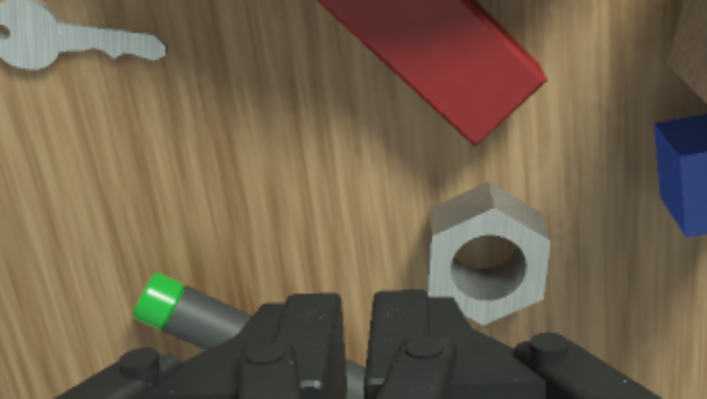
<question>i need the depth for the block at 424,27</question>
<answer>7.6 inches</answer>
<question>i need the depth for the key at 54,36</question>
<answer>8.5 inches</answer>
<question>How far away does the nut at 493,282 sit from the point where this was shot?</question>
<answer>9.2 inches</answer>
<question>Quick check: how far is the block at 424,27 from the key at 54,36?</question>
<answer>3.8 inches</answer>
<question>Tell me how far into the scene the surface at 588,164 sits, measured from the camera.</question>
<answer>8.8 inches</answer>
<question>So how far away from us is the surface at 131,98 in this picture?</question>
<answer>8.8 inches</answer>
